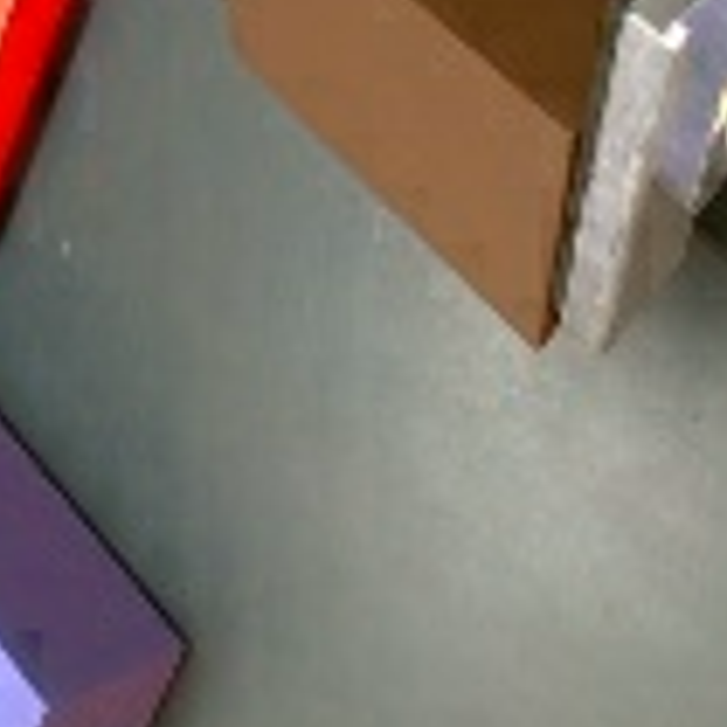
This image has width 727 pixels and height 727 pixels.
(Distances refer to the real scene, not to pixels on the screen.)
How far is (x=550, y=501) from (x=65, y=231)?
12.9 centimetres

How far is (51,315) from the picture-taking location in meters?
0.269

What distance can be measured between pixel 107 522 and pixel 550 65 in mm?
169

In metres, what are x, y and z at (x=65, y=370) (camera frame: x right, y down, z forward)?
(-0.073, 0.001, 0.268)

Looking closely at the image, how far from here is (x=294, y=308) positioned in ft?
0.799

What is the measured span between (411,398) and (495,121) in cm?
10.5

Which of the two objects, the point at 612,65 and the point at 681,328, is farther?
the point at 681,328

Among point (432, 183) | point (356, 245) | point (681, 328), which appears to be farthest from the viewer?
point (356, 245)

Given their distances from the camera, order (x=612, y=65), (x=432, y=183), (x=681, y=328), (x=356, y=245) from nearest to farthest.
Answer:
(x=612, y=65) → (x=432, y=183) → (x=681, y=328) → (x=356, y=245)

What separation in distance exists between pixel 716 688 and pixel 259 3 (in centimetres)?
12.9

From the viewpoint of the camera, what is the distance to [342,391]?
0.239 meters

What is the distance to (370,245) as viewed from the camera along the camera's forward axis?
9.31 inches

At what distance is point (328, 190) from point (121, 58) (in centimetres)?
6.2

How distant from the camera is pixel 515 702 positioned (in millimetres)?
224

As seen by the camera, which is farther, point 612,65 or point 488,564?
point 488,564

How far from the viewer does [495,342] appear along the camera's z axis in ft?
0.740

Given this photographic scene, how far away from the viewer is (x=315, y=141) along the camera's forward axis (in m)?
0.242

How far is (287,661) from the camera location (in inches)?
9.60

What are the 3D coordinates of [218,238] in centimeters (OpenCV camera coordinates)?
(-3.4, -2.2, 25.1)

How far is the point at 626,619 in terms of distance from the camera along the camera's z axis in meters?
0.215

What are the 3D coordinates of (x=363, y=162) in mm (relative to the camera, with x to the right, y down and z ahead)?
(0, -22, 160)

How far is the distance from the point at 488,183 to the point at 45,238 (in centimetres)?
16.3

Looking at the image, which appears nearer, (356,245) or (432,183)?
(432,183)
